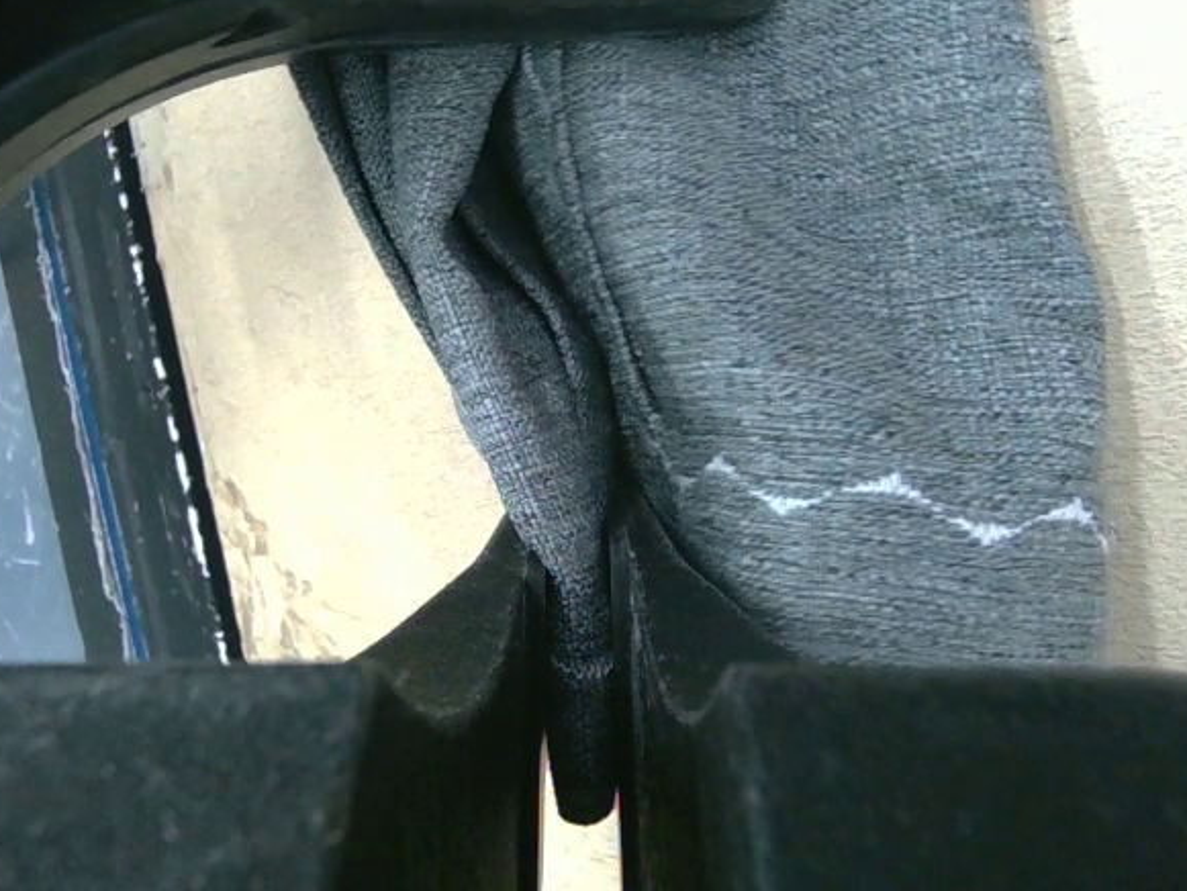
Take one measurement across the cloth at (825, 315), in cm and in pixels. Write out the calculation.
Physical size ≈ 8.5 cm
Endpoints: (469, 431), (1075, 234)
Apparent size = √((1075 − 469)² + (431 − 234)²) = 637 px
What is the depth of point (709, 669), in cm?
7.6
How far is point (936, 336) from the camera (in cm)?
12.5
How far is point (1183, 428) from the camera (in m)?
0.115
